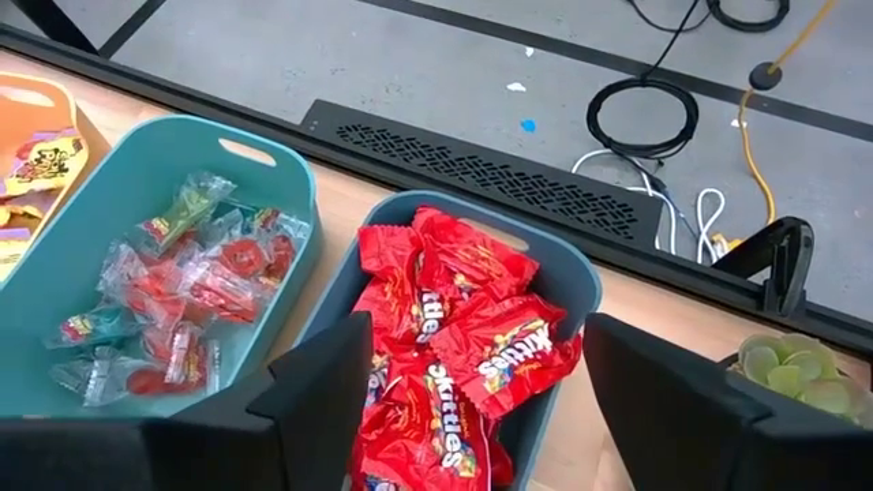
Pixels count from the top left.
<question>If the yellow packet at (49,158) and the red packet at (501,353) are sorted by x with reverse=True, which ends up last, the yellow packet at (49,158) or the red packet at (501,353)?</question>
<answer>the yellow packet</answer>
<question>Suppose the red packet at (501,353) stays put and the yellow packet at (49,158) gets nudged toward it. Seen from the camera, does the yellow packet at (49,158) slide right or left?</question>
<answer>right</answer>
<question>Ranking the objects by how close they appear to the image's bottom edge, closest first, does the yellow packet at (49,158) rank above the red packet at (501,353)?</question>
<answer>no</answer>
